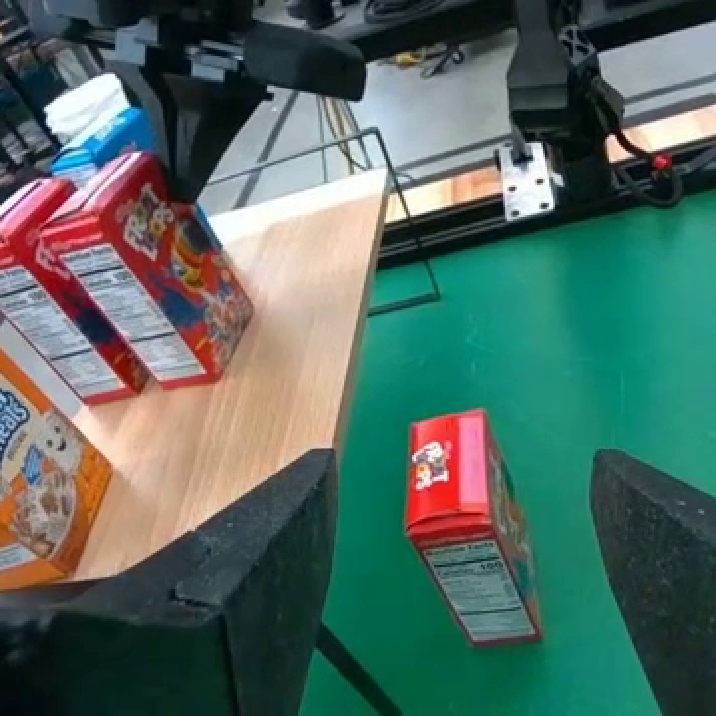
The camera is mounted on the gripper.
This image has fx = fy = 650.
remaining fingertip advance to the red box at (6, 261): 9.7 in
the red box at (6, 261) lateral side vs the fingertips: Left
